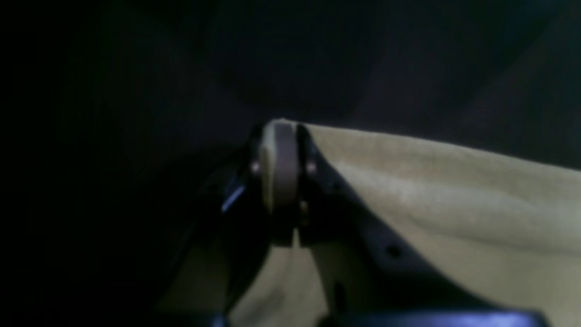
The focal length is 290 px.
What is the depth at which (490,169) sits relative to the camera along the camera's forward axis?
0.599 ft

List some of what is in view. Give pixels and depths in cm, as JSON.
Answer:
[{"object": "shirt", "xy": [463, 202], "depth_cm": 17.7}]

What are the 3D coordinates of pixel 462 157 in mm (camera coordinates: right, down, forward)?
(104, -4, 179)

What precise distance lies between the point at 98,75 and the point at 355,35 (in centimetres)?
15.1

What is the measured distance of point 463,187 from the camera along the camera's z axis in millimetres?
178

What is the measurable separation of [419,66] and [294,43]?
0.088 metres

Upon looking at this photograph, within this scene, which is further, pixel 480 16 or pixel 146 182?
pixel 480 16

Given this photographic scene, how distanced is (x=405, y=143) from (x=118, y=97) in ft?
0.530

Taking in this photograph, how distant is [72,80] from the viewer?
0.142 metres

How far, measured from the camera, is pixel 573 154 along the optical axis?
0.747ft

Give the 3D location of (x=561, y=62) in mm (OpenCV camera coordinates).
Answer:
(211, -79, 229)

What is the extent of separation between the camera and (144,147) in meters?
0.151

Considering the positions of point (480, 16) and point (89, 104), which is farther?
point (480, 16)

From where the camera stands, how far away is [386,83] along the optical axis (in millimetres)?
189

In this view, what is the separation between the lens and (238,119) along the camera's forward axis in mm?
164

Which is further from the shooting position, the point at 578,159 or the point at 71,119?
the point at 578,159

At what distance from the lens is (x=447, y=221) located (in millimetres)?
176

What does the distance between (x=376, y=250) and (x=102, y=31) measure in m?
0.168
